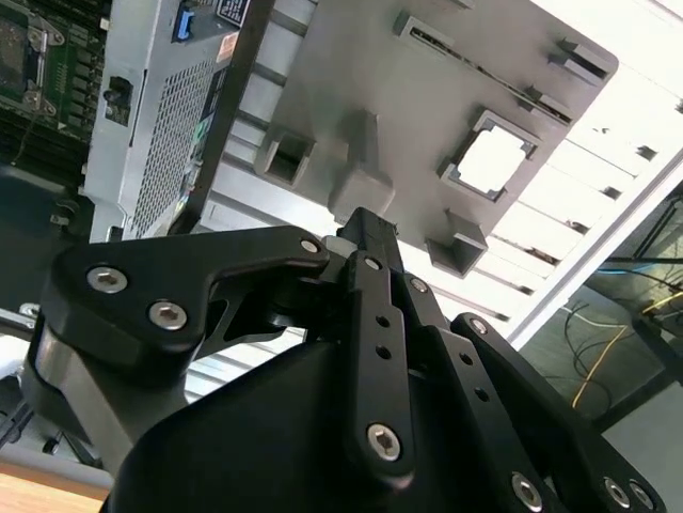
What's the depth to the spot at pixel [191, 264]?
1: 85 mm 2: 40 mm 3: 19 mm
1

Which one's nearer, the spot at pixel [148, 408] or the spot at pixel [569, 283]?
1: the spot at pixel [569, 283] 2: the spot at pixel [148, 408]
2

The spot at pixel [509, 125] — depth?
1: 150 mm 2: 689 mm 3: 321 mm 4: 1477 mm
3

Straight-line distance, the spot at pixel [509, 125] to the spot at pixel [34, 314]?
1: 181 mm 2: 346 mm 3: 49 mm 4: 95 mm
2

